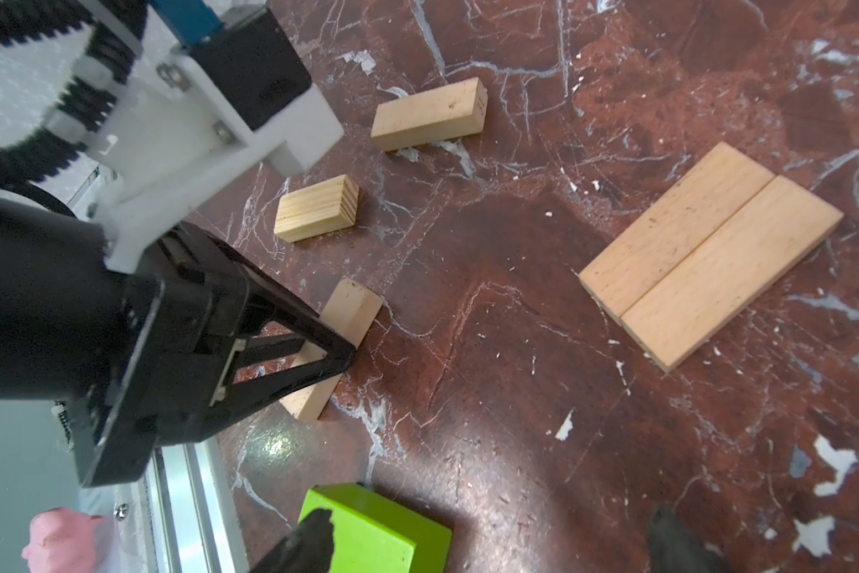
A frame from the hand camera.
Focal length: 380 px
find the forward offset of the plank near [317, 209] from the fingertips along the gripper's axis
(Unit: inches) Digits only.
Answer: 7.4
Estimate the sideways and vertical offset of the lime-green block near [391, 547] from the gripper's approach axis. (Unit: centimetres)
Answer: 3.5 left, 5.2 down
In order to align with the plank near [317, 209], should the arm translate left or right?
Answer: left
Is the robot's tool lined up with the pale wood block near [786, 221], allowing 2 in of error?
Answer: No
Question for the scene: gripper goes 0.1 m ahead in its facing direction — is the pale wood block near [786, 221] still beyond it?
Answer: No
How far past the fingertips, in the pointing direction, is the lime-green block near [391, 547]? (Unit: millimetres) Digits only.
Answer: 29
